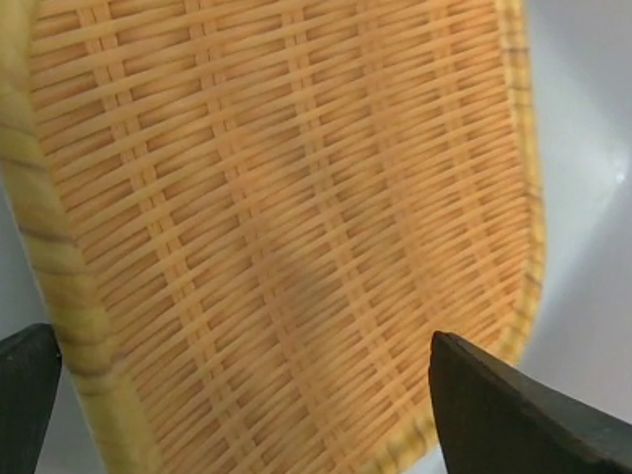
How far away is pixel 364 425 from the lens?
0.227 meters

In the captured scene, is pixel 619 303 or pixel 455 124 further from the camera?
pixel 619 303

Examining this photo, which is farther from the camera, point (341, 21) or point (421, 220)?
point (421, 220)

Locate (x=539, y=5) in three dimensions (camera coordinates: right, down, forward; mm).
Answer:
(88, -91, 263)

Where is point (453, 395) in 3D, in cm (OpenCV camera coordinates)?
(2.8, 3.2, 13.2)

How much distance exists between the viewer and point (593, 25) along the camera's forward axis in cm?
26.0

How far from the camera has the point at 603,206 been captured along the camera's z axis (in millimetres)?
303

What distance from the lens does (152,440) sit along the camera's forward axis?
0.164 metres

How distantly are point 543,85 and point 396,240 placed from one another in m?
0.102

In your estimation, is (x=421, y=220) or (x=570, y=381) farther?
(x=570, y=381)

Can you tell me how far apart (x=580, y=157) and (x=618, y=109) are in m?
0.024

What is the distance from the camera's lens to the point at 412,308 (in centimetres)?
24.0

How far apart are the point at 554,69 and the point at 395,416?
160 mm

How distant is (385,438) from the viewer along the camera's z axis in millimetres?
231

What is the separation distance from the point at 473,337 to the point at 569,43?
12.8 cm

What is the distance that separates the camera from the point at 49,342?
0.137 meters

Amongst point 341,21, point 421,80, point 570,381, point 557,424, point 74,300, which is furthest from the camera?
point 570,381

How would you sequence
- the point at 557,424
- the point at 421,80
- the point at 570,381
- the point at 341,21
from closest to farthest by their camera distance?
the point at 557,424 < the point at 341,21 < the point at 421,80 < the point at 570,381

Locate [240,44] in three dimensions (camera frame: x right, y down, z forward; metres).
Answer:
(-0.023, -0.057, 0.190)

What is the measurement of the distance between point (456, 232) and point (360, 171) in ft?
0.164

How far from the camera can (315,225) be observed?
0.214m

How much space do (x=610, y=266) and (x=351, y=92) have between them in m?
0.153

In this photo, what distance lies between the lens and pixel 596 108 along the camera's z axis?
289 mm
